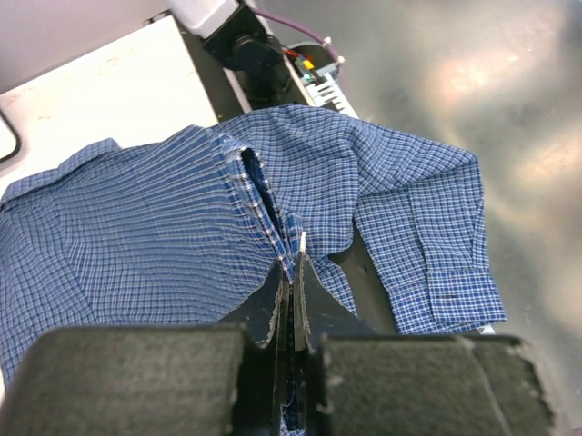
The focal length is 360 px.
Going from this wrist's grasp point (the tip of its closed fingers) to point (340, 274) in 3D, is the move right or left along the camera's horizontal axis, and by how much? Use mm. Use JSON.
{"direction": "right", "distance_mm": 50}

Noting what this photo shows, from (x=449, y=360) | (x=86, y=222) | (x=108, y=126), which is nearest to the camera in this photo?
(x=449, y=360)

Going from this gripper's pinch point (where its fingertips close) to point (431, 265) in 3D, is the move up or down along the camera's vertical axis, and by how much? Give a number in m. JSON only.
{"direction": "down", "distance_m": 0.029}

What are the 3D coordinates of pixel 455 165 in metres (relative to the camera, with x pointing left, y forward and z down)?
(-0.176, 0.393, -0.060)

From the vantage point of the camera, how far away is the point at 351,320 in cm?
8.2

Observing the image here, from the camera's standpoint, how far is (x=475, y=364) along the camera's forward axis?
0.031 m

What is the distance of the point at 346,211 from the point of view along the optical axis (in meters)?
0.374

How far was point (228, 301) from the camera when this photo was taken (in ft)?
1.213

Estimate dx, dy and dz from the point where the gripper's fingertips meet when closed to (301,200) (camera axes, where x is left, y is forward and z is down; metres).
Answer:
(-0.007, 0.250, -0.040)

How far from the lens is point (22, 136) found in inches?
21.21

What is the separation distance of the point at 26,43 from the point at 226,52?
447 millimetres

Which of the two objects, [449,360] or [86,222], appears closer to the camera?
[449,360]

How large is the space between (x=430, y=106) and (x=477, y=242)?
7.19 inches

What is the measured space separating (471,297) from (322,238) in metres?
0.159

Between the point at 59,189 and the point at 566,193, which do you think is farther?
the point at 59,189

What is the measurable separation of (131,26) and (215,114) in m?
0.299

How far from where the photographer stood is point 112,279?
0.414 m

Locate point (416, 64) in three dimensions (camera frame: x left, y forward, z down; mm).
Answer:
(-160, 470, -207)

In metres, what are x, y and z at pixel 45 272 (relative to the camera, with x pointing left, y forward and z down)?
(0.305, 0.429, 0.065)

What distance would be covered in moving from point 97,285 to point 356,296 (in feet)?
0.979

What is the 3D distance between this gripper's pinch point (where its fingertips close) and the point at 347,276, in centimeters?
24.8

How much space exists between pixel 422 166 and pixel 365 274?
13.5 centimetres

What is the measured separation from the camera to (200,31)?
0.343 metres

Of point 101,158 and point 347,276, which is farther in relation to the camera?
point 101,158

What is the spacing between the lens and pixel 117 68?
558 millimetres

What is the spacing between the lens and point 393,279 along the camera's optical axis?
37.0cm

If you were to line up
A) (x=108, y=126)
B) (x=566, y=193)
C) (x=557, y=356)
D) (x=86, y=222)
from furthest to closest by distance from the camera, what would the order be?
(x=108, y=126)
(x=86, y=222)
(x=566, y=193)
(x=557, y=356)
